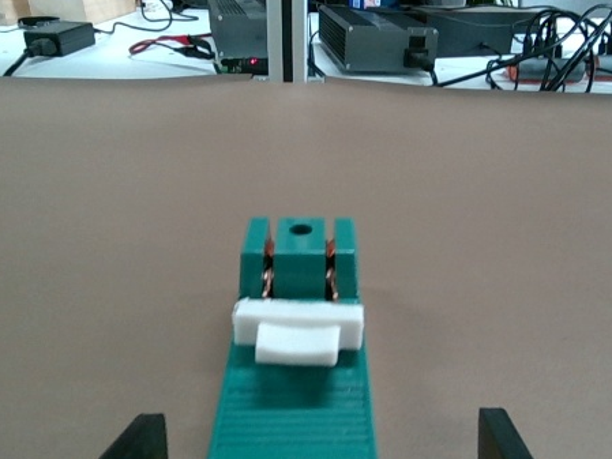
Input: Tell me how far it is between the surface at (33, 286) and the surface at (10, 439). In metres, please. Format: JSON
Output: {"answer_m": 0.089}
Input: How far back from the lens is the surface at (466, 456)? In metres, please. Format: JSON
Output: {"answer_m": 0.162}
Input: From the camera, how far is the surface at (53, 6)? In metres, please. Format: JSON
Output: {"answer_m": 0.945}
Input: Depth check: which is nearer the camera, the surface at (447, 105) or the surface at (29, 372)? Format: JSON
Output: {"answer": "surface at (29, 372)"}
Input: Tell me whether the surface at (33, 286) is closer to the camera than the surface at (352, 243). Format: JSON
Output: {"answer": false}
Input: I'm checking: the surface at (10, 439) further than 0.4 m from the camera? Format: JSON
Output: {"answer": false}
